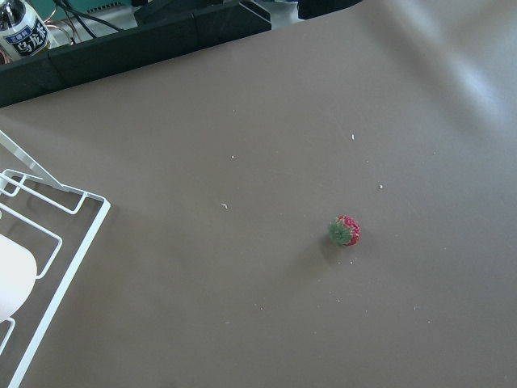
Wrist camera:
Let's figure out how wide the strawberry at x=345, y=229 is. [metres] 0.030 m
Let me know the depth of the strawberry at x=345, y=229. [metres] 0.374 m
